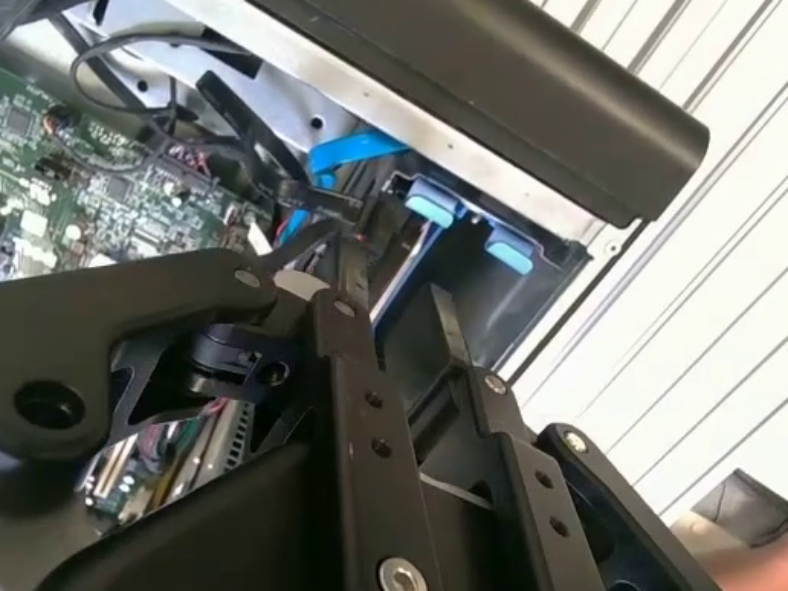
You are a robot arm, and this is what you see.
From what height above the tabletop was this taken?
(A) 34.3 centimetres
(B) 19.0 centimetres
(A)
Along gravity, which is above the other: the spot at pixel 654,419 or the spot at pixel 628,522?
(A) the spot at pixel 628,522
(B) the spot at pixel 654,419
(A)
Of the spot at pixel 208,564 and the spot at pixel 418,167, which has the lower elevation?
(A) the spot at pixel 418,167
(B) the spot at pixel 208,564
(A)
